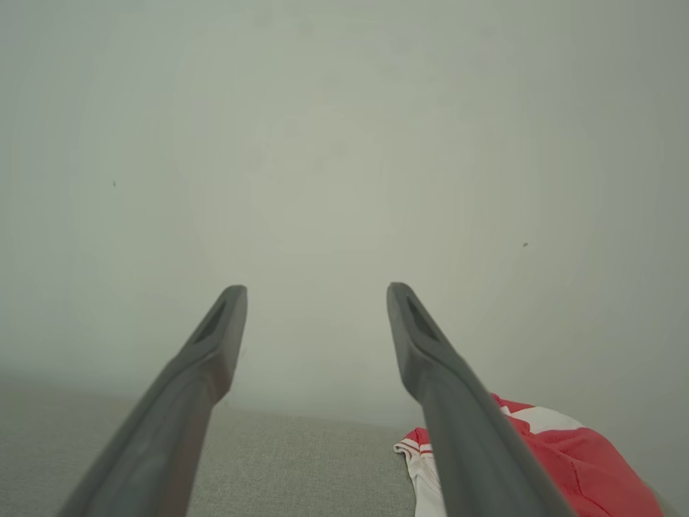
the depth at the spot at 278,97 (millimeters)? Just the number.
489
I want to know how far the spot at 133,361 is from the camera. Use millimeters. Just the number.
543
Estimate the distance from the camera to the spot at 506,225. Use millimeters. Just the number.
504
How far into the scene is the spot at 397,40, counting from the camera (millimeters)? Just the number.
476
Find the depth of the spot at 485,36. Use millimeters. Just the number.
473
